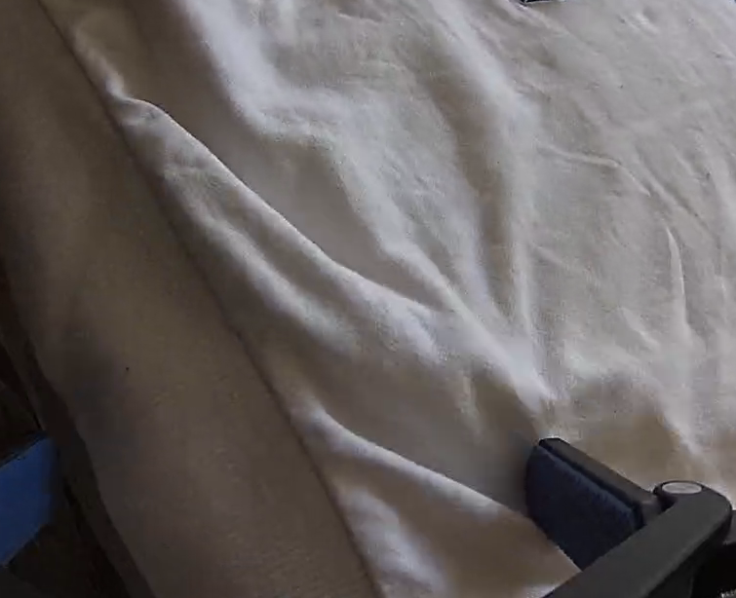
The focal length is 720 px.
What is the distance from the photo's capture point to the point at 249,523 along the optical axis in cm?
13.4

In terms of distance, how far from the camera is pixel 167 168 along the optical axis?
16.2 centimetres

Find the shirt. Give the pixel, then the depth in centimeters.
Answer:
(468, 188), 18.9 centimeters

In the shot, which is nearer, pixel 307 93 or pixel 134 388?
pixel 134 388

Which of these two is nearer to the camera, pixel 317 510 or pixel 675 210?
pixel 317 510

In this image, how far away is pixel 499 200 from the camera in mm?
189

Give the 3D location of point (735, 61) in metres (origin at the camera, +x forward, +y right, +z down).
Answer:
(0.267, 0.157, -0.097)

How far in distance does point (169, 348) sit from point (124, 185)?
43 millimetres

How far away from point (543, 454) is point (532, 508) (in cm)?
1.3

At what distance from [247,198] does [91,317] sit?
0.045 metres

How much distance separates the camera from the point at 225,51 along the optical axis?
0.187m

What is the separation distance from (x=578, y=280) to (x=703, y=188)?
0.236 feet

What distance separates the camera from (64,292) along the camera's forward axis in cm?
15.6

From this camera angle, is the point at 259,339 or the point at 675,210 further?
the point at 675,210

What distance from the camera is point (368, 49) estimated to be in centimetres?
20.8

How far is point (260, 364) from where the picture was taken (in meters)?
0.147

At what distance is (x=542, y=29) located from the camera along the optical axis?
0.239 m

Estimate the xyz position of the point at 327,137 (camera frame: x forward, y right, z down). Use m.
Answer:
(0.184, -0.010, -0.041)
